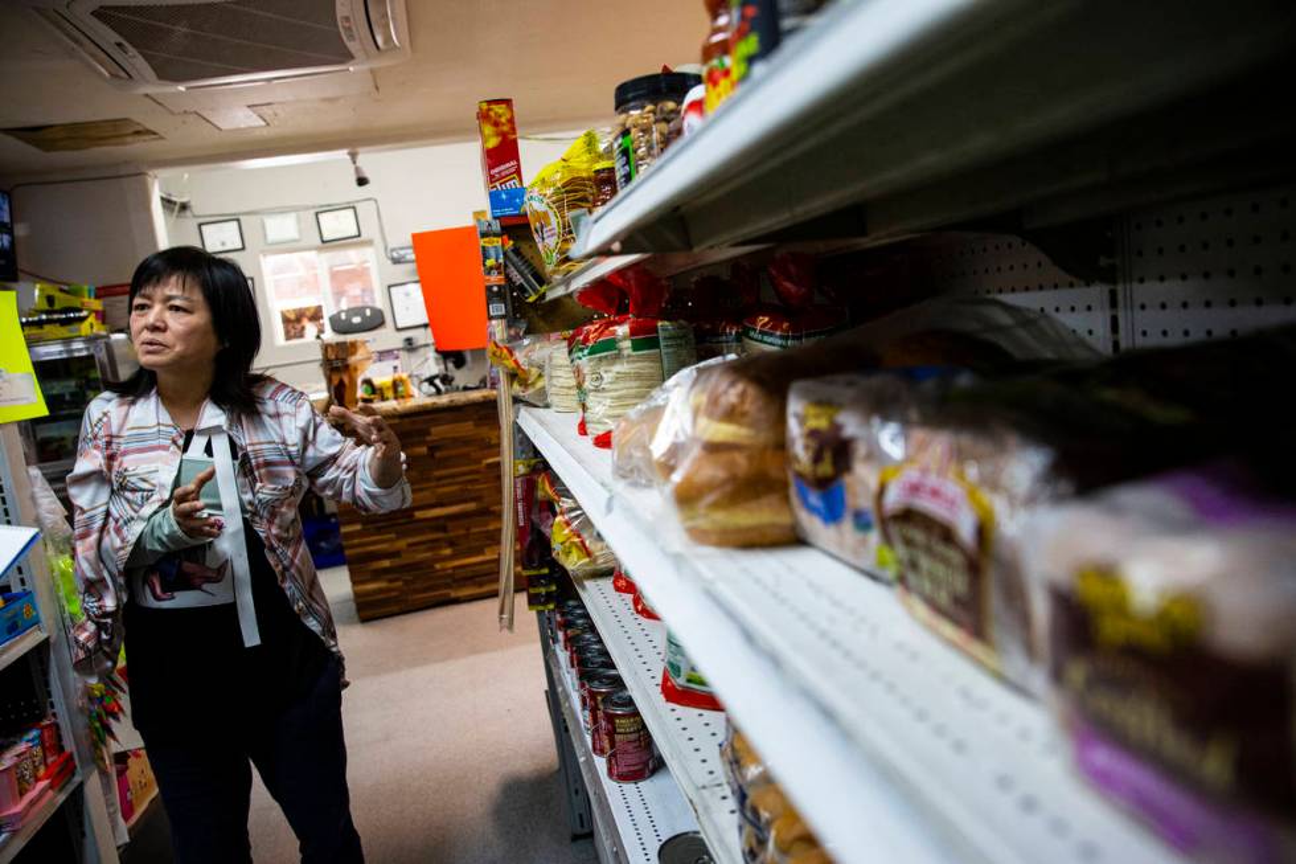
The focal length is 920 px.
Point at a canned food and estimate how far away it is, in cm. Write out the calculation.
Location: (626, 740)
Edges: (614, 693), (636, 782)
Span in pixels = sqrt((636 - 614)^2 + (782 - 693)^2) = 92 px
True span ≈ 12.5 cm
Depth = focal length * true span / span in pixels = 920 * 12.5 / 92 = 125.0 cm
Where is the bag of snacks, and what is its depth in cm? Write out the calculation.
Location: (562, 201)
Edges: (545, 269), (585, 132)
Span in pixels = sqrt((585 - 545)^2 + (269 - 132)^2) = 143 px
True span ≈ 20.0 cm
Depth = focal length * true span / span in pixels = 920 * 20.0 / 143 = 128.7 cm
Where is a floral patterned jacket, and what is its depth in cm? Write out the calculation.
Location: (263, 487)
Edges: (73, 527), (404, 479)
Span in pixels = sqrt((404 - 73)^2 + (527 - 479)^2) = 334 px
True span ≈ 47.9 cm
Depth = focal length * true span / span in pixels = 920 * 47.9 / 334 = 131.9 cm
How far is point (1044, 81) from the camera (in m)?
0.537
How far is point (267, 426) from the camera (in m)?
1.381
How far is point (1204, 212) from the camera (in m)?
0.665
